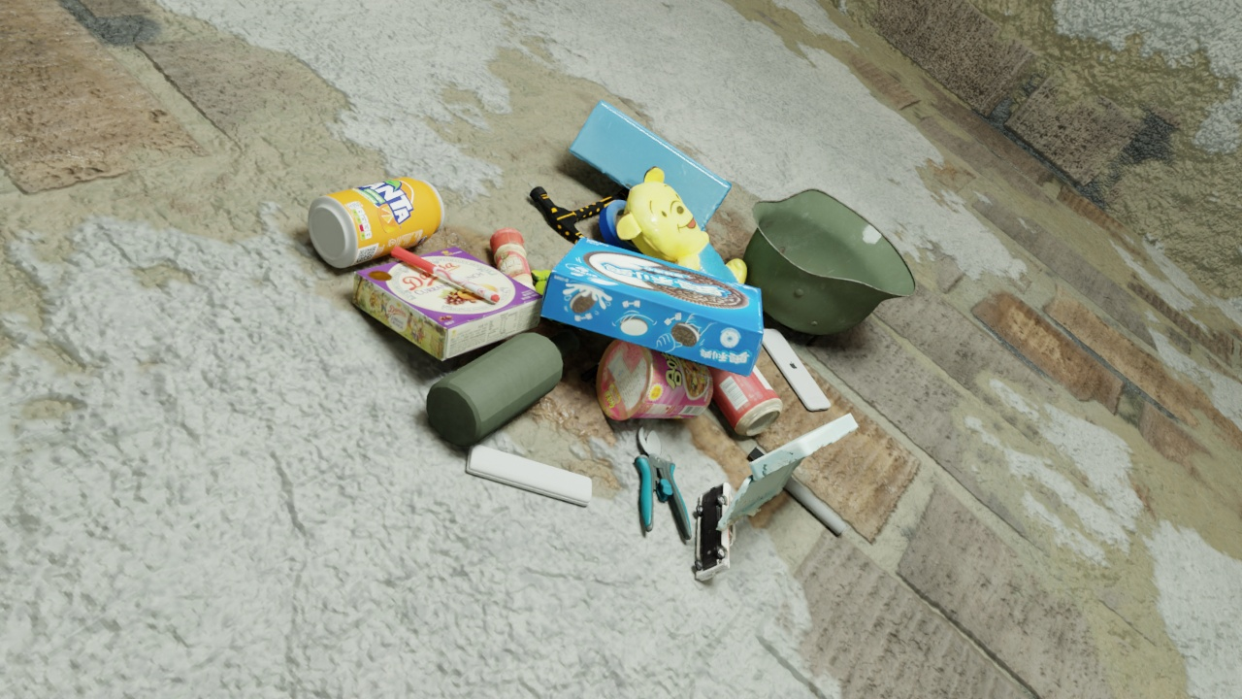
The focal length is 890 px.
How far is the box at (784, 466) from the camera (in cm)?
94.4
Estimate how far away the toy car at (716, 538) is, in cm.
93.5
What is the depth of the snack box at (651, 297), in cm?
102.2
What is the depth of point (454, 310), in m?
0.936
